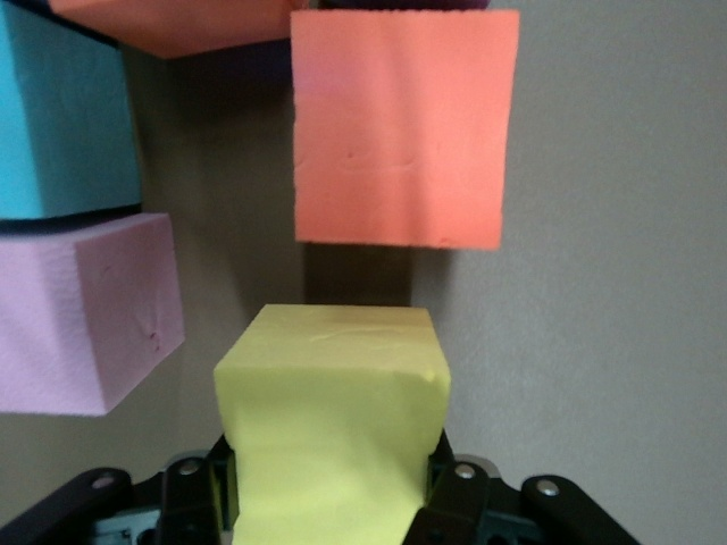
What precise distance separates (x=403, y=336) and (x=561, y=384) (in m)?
0.098

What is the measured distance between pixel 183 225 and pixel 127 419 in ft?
0.350

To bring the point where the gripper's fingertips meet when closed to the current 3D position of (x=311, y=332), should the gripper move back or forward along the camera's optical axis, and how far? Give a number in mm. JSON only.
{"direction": "back", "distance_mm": 24}

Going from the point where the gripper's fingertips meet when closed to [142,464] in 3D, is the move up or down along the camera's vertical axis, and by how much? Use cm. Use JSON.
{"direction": "down", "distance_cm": 3.5}

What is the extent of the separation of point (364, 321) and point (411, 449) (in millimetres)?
45

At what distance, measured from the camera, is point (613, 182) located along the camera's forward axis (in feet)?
0.563

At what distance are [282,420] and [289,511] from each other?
3.1 cm

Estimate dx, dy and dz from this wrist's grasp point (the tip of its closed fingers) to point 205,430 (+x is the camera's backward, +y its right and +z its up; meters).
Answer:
(-0.054, -0.070, -0.014)

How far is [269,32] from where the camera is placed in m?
0.157

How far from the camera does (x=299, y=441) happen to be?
122mm

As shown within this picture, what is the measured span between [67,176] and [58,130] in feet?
0.048

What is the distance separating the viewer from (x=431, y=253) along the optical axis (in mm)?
186

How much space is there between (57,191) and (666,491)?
27.9cm

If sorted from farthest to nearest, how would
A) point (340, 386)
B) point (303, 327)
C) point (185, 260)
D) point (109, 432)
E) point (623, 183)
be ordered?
point (109, 432), point (185, 260), point (623, 183), point (303, 327), point (340, 386)

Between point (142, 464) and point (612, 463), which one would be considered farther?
point (142, 464)

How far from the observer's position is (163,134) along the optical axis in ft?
0.598

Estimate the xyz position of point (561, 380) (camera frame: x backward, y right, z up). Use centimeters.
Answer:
(-19.5, 8.7, -4.6)

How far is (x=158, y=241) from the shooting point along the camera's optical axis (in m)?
0.182

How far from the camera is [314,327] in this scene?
0.477ft

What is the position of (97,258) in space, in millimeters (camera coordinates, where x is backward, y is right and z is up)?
(-143, -88, 6)

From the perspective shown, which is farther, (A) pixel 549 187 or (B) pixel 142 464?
(B) pixel 142 464

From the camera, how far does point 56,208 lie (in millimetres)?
140

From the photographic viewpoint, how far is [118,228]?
0.158 meters

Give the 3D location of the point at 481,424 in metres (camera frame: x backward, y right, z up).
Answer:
(-0.204, 0.053, -0.068)

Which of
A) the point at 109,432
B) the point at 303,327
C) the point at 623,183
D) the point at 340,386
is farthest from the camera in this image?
the point at 109,432

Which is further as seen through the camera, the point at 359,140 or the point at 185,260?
the point at 185,260

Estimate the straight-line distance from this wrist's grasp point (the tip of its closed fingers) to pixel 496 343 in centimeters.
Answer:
8.1
